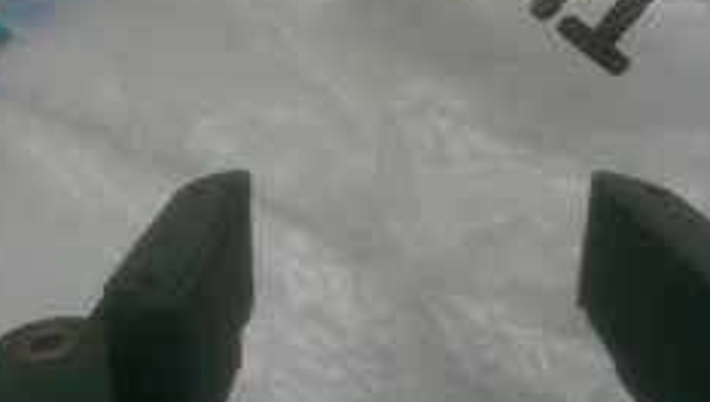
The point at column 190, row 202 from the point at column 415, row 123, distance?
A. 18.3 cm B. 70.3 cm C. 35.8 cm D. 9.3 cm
D.
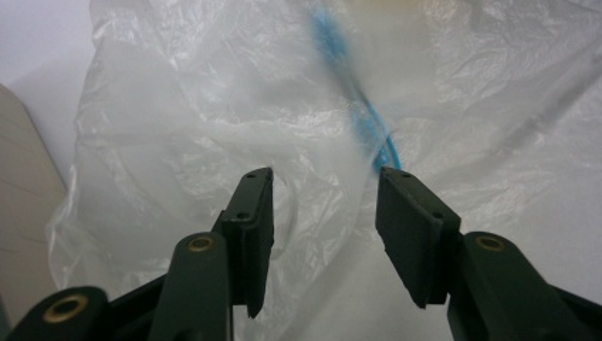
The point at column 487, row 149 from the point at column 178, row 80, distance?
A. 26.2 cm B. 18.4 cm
B.
